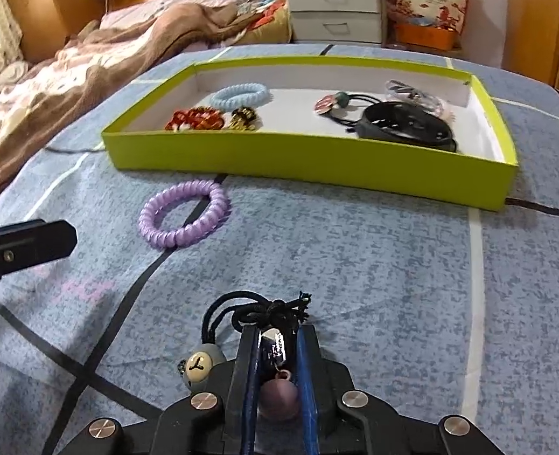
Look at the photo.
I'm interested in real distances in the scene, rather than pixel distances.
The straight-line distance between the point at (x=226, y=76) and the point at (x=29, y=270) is 0.253 metres.
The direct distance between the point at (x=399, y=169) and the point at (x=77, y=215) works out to 0.216 metres.
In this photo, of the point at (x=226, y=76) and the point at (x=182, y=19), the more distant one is the point at (x=182, y=19).
